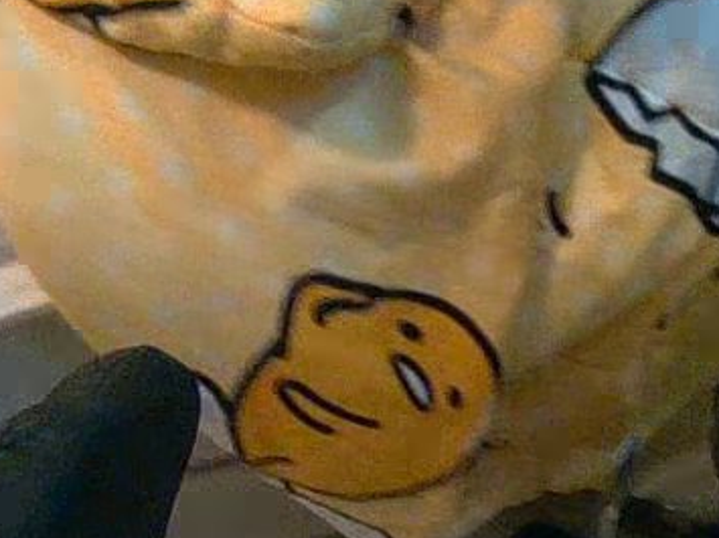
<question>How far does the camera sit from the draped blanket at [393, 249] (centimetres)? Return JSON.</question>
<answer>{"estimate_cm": 35.3}</answer>
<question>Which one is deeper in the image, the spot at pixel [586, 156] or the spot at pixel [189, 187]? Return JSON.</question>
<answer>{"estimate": "spot at pixel [586, 156]"}</answer>
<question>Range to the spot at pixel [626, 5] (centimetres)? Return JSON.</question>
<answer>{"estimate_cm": 38.0}</answer>
